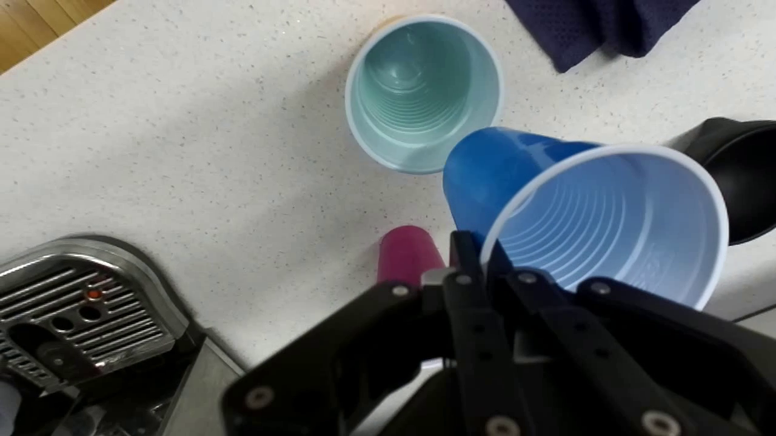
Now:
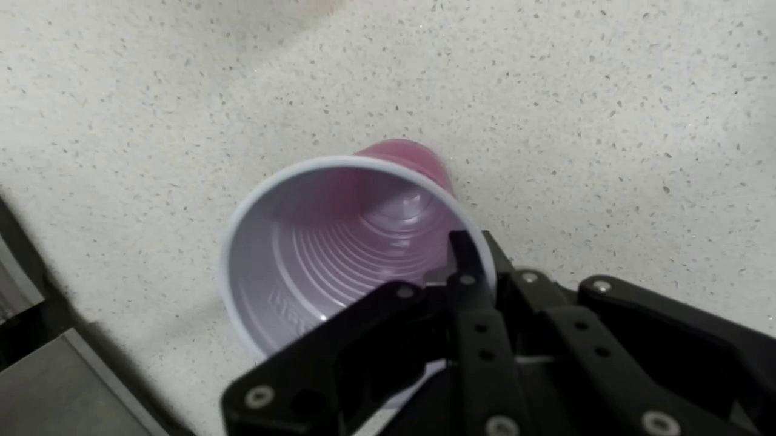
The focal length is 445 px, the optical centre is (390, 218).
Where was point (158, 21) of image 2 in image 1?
[279, 173]
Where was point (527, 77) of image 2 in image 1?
hidden
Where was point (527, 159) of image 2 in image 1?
hidden
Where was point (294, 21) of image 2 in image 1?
[364, 178]
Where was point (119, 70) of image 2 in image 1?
[248, 196]
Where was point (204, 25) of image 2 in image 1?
[308, 177]
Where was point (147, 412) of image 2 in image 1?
hidden
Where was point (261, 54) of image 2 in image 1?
[342, 193]
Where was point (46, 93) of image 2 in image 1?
[194, 206]
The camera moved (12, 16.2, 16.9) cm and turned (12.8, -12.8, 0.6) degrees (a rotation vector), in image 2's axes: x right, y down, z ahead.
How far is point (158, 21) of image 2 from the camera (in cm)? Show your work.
Same point in image 1: (279, 173)
Lens distortion: small
Without the rotation = (279, 173) rotated by (-12.8, 12.8, -0.6) degrees = (381, 274)
Disparity in y = 274 - 21 = 253 px
Pixels from centre = 274 - 218 = 56 px
Depth = (focal length * move down - pixels from centre * move ahead) / disparity = (445 * 16.2 - 56 * 16.9) / 253 = (7209 - 946.4) / 253 = 6262.6 / 253 = 24.8 cm
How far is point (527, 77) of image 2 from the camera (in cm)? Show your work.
Same point in image 1: hidden, so can't triangulate
Depth by eye ≈ 23.5 cm
